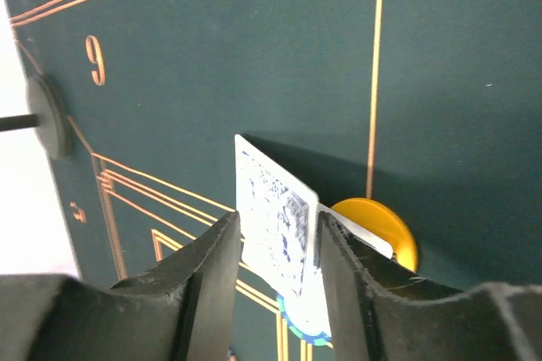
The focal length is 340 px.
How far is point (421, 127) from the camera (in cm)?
12.7
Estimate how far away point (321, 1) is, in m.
0.140
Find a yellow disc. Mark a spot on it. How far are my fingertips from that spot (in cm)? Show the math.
Where the fingertips would meet: pixel (277, 238), depth ≈ 14.8 cm
Yellow disc: pixel (364, 210), depth ≈ 15.0 cm
Forward = object depth − fingertip depth = 15.0 − 14.8 = 0.2 cm
Right of the fingertips ≈ 3.8 cm
Down from the fingertips ≈ -1.2 cm
Straight-line distance = √(forward² + right² + down²) = √(0.2² + 3.8² + (-1.2)²) = 4.0 cm
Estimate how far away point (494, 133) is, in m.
0.111
